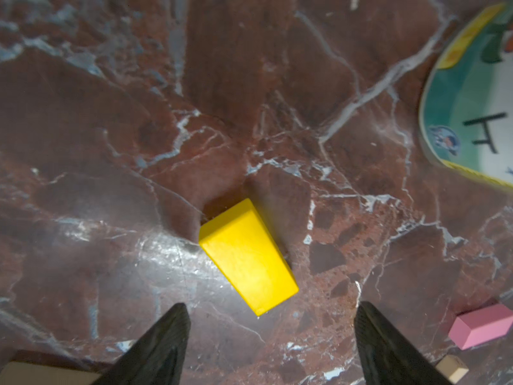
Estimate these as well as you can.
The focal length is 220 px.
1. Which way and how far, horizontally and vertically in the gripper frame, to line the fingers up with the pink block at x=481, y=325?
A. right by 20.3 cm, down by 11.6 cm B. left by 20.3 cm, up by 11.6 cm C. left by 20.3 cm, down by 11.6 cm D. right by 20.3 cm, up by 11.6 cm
A.
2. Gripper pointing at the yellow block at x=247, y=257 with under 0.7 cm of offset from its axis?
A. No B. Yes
A.
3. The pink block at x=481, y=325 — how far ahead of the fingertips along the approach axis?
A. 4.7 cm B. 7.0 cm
B.
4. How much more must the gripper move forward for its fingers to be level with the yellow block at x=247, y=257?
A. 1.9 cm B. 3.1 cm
A.
